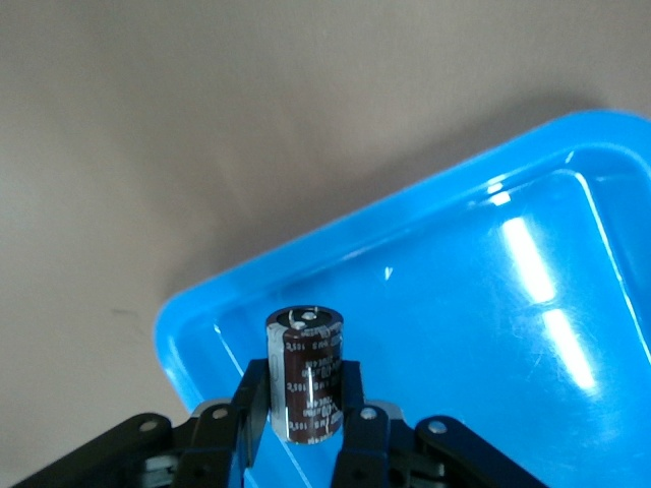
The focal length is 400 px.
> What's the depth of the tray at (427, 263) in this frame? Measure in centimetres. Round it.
20 centimetres
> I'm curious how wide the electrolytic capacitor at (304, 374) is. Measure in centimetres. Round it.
3 centimetres
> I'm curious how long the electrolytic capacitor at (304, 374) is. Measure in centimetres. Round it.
5 centimetres
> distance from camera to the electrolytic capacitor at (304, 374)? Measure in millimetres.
143 millimetres
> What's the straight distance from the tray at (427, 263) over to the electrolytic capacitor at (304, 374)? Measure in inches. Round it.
4 inches
